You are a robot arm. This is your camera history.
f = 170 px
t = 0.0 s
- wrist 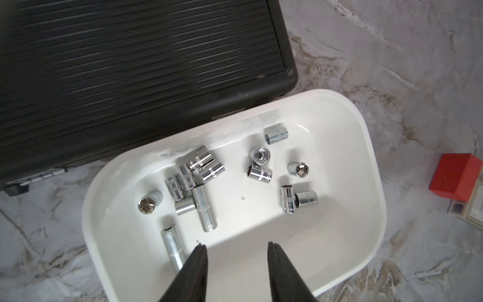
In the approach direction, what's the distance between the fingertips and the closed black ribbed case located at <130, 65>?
I'd say 76 millimetres.
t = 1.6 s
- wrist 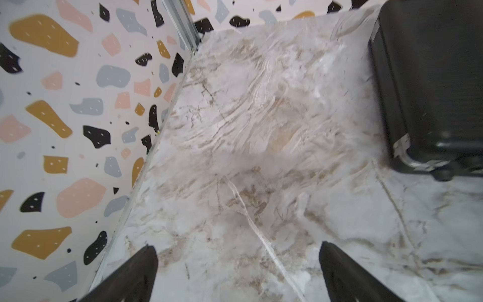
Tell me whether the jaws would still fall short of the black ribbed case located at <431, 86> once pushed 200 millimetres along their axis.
Nope.
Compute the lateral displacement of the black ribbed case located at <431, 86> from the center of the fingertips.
I'd say 175 millimetres to the right.
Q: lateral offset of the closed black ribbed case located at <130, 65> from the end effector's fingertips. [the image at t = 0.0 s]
Something like 78 millimetres to the left.
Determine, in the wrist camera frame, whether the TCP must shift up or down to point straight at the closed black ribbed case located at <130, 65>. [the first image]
Needs to go up.
